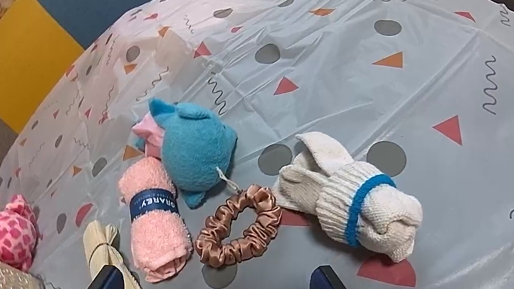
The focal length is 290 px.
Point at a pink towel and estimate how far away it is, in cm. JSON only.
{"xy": [161, 241], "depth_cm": 22.4}
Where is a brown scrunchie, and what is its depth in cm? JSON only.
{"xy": [216, 253], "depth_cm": 20.1}
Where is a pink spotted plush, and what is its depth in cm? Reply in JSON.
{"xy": [9, 234], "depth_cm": 34.2}
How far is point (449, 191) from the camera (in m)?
0.147
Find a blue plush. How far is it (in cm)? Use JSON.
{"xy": [197, 145], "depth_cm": 21.9}
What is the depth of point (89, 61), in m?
0.620
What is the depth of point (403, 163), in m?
0.175
